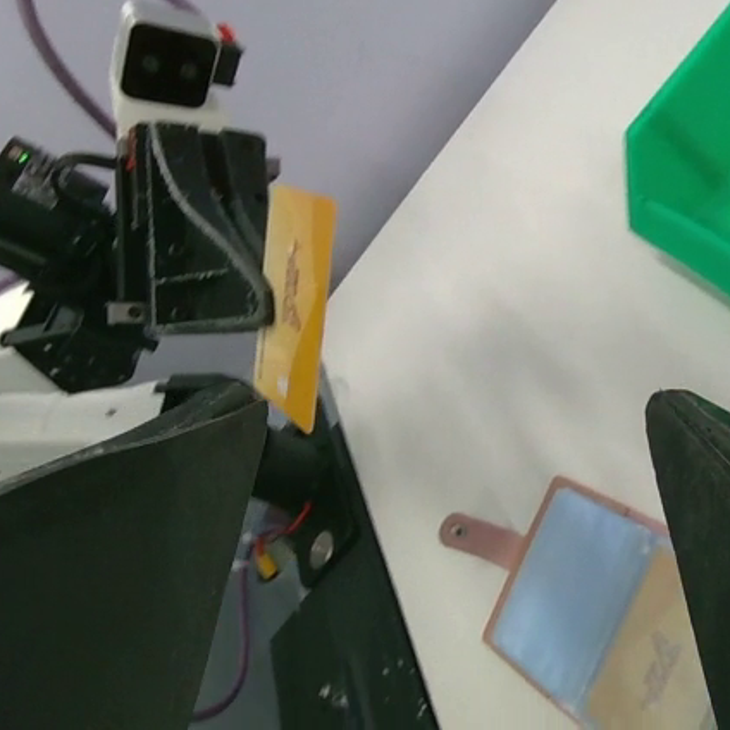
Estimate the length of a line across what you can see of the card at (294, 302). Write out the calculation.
Actual span ≈ 8.1 cm
Edges: (285, 412), (304, 192)
Span in pixels = √((304 − 285)² + (412 − 192)²) = 221 px
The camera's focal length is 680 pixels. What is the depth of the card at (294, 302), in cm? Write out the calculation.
Distance = focal length × actual span ÷ span in pixels = 680 × 8.1 ÷ 221 = 24.9 cm
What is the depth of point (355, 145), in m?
0.788
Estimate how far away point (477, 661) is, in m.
0.379
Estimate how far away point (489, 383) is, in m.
0.486
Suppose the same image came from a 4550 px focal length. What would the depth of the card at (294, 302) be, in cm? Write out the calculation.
Distance = focal length × actual span ÷ span in pixels = 4550 × 8.1 ÷ 221 = 166.8 cm
